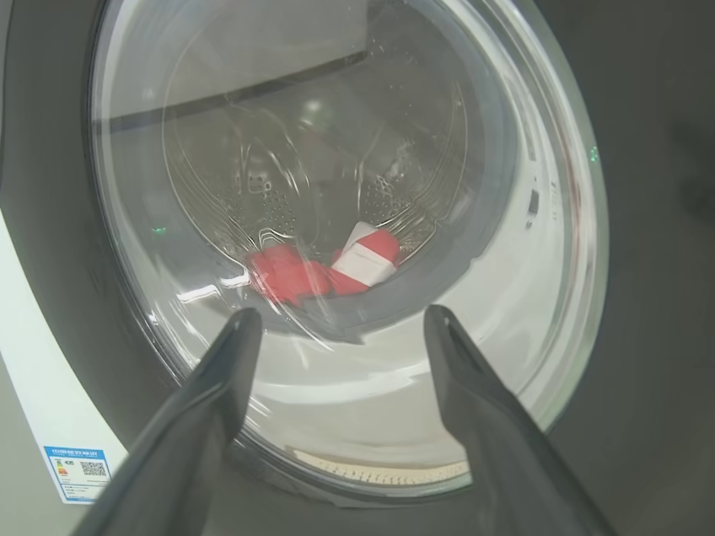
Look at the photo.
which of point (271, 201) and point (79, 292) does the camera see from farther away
point (271, 201)

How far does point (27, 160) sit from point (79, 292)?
0.110 m

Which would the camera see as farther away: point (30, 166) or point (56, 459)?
point (56, 459)

